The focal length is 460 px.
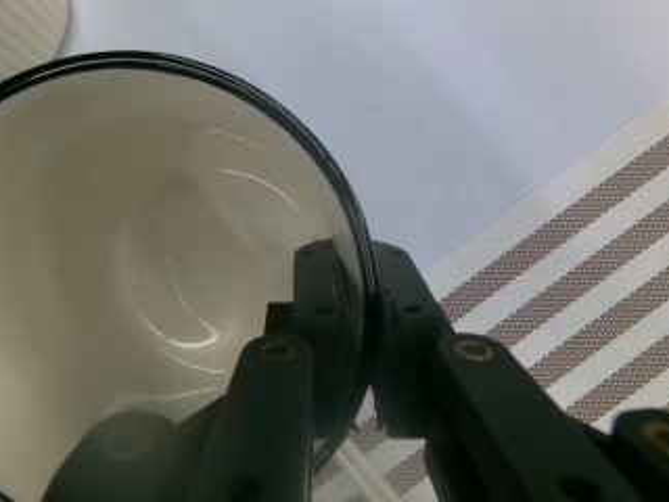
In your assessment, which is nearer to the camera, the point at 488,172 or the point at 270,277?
the point at 270,277

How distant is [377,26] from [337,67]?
27 mm

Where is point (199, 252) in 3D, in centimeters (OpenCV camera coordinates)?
(-4.9, 0.0, 16.1)

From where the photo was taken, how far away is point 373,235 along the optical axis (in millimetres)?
203

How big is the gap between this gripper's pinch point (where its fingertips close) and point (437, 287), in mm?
99

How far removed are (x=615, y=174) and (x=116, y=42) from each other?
0.234m

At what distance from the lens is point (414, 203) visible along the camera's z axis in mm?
204

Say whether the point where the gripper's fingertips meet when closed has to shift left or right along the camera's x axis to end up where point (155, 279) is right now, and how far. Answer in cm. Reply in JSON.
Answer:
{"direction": "left", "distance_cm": 6.4}

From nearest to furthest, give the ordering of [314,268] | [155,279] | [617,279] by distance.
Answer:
[314,268] < [155,279] < [617,279]

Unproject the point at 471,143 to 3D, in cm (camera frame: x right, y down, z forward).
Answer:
(6.1, -4.8, 20.6)

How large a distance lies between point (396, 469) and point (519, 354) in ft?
0.237

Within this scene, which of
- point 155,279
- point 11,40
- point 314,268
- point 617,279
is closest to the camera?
point 314,268

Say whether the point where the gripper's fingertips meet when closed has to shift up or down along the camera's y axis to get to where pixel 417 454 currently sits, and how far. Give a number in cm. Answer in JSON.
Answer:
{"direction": "down", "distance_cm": 8.1}

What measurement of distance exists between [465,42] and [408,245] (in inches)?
3.79

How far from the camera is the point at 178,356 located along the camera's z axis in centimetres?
15.3

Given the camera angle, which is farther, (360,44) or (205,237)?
(360,44)

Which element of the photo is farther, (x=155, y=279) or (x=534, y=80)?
(x=534, y=80)

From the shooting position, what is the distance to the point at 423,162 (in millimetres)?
205

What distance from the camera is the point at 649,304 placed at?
0.666 ft

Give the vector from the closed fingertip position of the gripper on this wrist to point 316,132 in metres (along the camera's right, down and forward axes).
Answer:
(-0.010, -0.060, 0.093)

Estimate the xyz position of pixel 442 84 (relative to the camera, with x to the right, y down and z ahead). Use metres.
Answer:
(0.048, -0.075, 0.208)

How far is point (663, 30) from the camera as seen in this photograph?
212mm

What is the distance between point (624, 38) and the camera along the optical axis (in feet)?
0.694

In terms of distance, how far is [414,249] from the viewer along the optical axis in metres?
0.203

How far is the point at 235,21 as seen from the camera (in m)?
0.207

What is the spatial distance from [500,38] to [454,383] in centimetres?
19.5

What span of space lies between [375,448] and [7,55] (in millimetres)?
225
